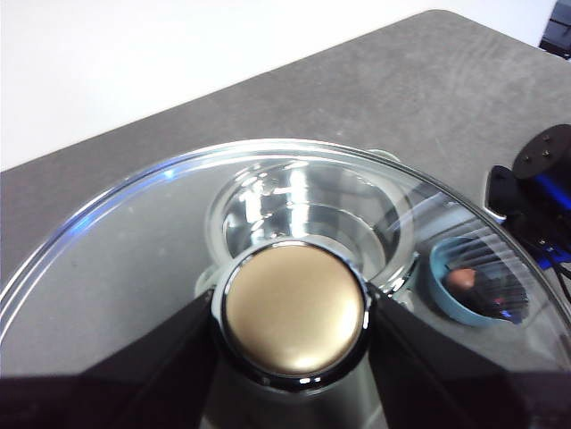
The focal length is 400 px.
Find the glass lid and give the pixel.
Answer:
[117,269]

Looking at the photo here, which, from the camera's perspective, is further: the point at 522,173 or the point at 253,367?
the point at 522,173

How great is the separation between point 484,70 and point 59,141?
2.875 feet

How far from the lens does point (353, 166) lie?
19.5 centimetres

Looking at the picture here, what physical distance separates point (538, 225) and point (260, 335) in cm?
35.6

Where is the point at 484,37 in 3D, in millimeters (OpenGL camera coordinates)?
(456, 419, -964)

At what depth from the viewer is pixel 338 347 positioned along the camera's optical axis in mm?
95

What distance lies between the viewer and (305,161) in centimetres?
19.4

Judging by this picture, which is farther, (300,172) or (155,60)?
(155,60)

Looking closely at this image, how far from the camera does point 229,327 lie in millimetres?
98

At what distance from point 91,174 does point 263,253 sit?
2.363 ft

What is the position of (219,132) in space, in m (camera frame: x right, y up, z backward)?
(-0.140, 0.159, -0.786)

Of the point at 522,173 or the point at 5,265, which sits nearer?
the point at 522,173

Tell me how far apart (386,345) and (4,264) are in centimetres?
68.7

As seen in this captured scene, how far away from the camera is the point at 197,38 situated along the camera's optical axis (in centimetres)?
80.3

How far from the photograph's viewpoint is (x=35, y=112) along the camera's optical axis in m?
0.712

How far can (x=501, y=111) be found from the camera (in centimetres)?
78.0

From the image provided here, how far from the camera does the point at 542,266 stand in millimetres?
375
